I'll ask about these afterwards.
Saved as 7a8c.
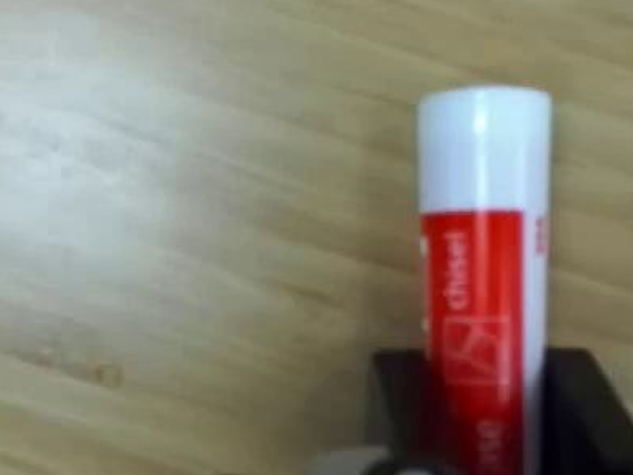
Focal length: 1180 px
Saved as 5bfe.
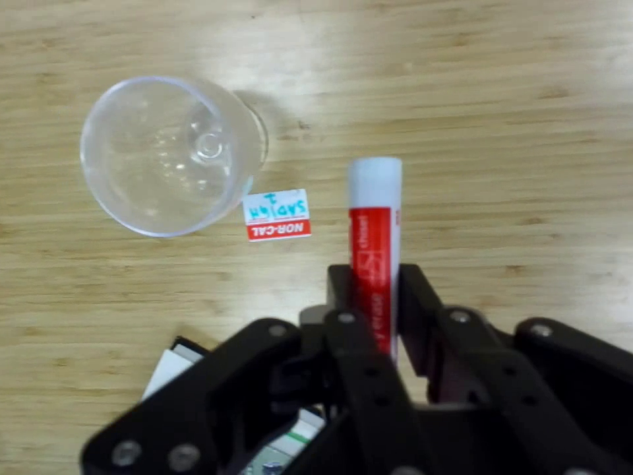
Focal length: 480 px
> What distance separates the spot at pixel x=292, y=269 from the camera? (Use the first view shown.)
17.7cm
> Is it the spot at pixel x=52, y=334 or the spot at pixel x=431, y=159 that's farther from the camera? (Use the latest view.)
the spot at pixel x=52, y=334
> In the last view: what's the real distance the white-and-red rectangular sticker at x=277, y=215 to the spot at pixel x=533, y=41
21.4cm
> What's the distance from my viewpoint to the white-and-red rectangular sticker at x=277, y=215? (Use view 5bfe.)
38.0cm
